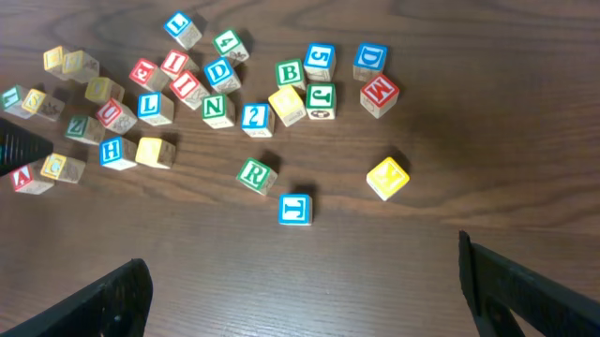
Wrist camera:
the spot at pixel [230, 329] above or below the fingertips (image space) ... below
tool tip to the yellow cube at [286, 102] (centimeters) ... 26.7
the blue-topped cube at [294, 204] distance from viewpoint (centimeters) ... 31.0
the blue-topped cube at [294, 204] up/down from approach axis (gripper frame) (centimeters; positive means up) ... -9.2
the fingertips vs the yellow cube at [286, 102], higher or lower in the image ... lower
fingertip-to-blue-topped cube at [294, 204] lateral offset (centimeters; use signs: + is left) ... 0.4
